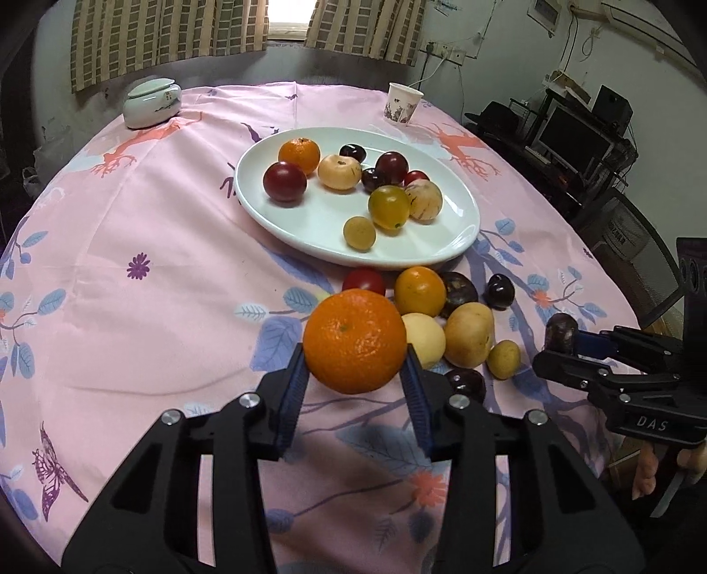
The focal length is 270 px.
**Question:** To place the monitor at (x=565, y=144) at the horizontal centre of the image, should we move it left or right?
**Answer:** Left.

**Question:** Does sliding the white plate at (x=310, y=226) across to the paper cup at (x=403, y=98) bring it closer to the camera or take it farther from the camera?
**Answer:** Farther.

**Question:** When the monitor at (x=565, y=144) is moved to the orange at (x=354, y=339), does it go right or left in the photo?
**Answer:** Left.

**Question:** To bring the orange at (x=354, y=339) over to the monitor at (x=565, y=144), does the robot need to move it down or up in the image?
**Answer:** Up.

**Question:** Quick check: is the orange at (x=354, y=339) less than 1 inch wide? Yes or no?
**Answer:** No.

